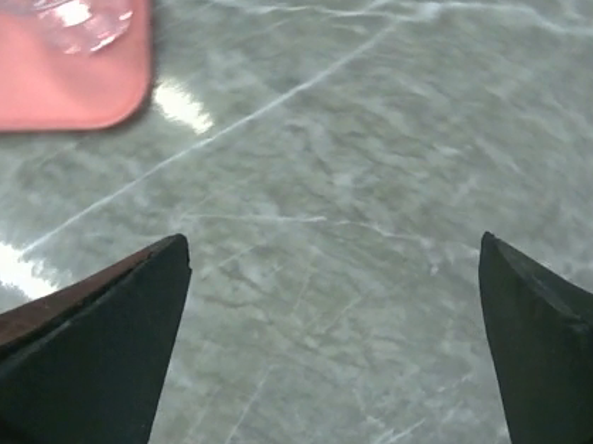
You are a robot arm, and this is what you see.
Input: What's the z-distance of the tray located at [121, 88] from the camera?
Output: 36.3 cm
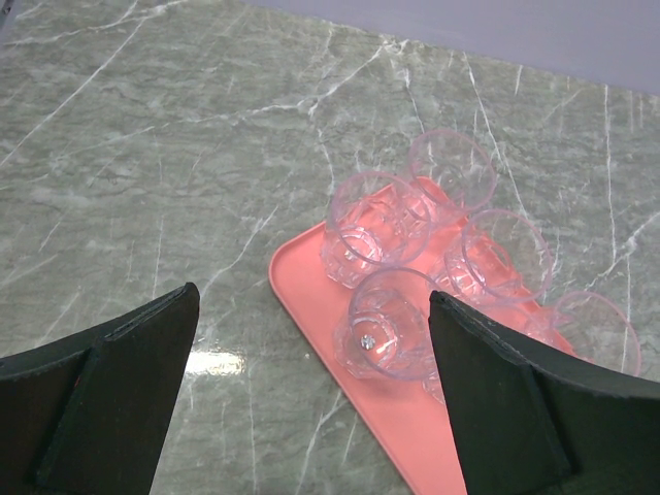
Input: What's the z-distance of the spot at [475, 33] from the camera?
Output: 54.8 cm
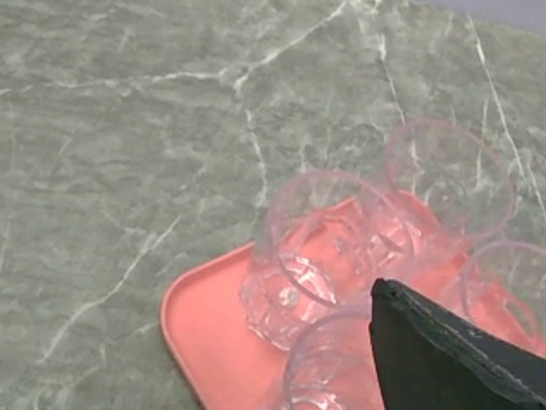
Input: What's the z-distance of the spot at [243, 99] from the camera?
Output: 51.8 cm
